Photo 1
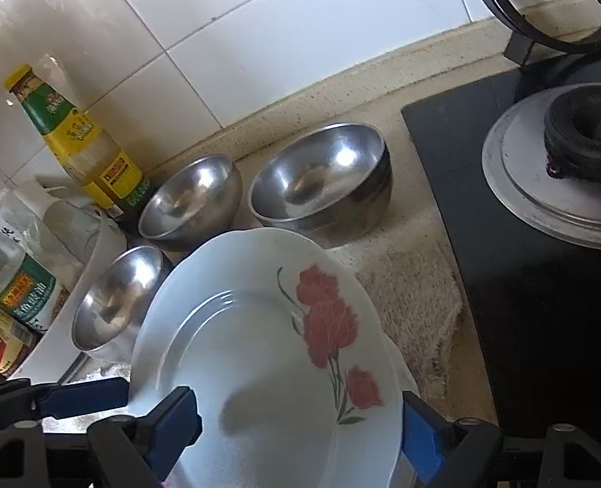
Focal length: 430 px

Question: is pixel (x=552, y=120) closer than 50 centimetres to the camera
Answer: Yes

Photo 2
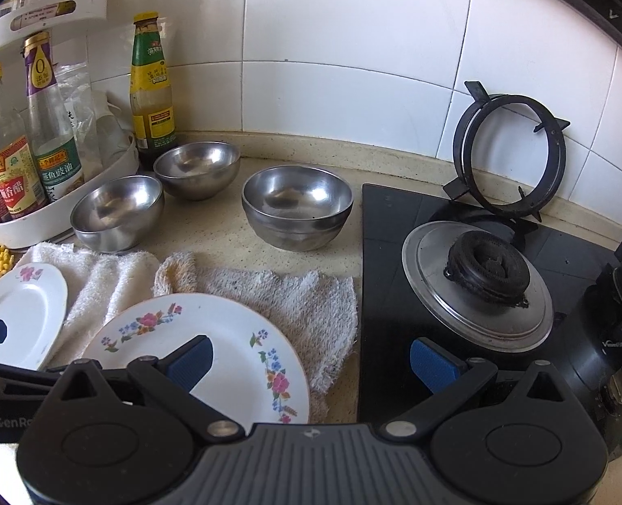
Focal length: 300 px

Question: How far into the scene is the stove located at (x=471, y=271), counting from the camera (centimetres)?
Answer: 26.6 centimetres

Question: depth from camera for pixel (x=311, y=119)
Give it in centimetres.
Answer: 44.8 centimetres

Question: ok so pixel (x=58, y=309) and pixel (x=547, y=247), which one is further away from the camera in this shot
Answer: Pixel (x=547, y=247)

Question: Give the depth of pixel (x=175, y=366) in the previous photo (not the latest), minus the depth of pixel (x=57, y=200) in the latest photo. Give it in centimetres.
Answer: -7.9 centimetres

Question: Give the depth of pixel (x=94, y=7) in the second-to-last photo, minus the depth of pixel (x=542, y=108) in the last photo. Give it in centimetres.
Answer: 9.2 centimetres

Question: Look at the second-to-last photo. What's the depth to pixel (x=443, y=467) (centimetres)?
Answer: 6.9 centimetres

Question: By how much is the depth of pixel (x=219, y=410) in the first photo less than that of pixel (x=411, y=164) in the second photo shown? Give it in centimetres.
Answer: 29.6 centimetres

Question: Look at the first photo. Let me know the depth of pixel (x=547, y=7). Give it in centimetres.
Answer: 38.5 centimetres

